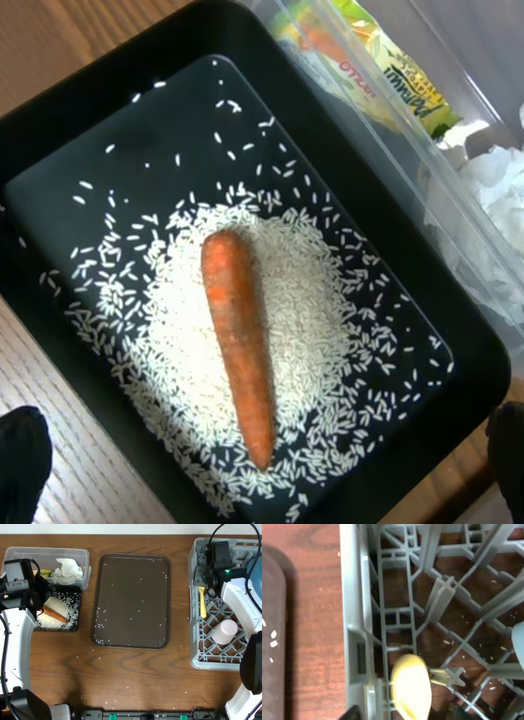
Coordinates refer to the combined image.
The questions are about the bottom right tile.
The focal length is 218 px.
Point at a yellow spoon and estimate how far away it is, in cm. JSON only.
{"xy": [413, 691], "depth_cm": 16.8}
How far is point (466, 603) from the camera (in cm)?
20.8
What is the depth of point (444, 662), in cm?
20.3
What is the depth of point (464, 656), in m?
0.21
